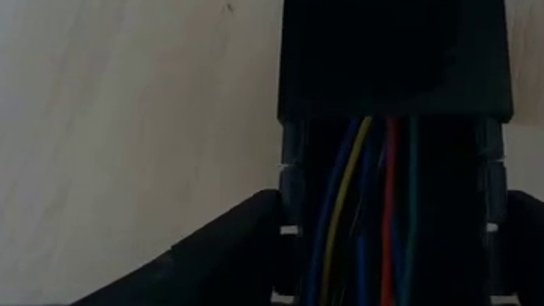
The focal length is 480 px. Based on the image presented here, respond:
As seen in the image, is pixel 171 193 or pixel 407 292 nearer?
pixel 407 292

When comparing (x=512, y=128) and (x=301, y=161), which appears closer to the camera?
(x=301, y=161)

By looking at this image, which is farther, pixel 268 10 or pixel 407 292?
pixel 268 10

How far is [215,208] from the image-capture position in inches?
5.93

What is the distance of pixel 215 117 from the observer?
15.8cm

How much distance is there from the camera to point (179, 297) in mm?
64

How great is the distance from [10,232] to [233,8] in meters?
0.102

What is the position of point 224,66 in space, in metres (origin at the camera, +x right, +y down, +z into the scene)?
(-0.015, -0.029, 0.161)

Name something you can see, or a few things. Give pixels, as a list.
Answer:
- cables (386,246)

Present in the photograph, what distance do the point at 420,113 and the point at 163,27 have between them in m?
0.108

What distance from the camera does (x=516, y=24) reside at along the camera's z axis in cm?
13.8

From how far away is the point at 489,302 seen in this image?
0.092 m

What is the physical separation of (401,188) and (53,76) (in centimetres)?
13.4

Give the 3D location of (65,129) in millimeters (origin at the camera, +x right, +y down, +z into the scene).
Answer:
(-68, -8, 172)

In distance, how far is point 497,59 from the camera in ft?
0.307

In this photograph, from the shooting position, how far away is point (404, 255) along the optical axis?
0.097 m

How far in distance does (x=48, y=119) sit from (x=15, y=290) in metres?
0.055

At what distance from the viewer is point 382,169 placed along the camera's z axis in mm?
100
